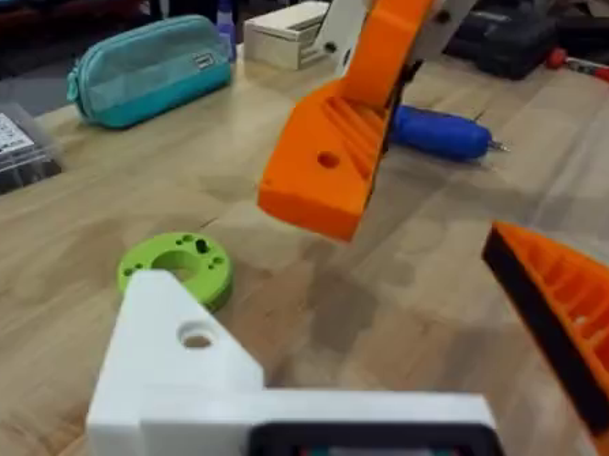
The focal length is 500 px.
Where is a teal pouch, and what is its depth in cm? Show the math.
Pixel: (150, 66)
Opposite edges: (130, 30), (165, 111)
Span in pixels = sqrt((165 - 130)^2 + (111 - 30)^2) = 88 px
True span ≈ 10.5 cm
Depth = focal length * true span / span in pixels = 500 * 10.5 / 88 = 59.7 cm
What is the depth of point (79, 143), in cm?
58.1
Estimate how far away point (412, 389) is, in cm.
32.8
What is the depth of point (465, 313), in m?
0.381
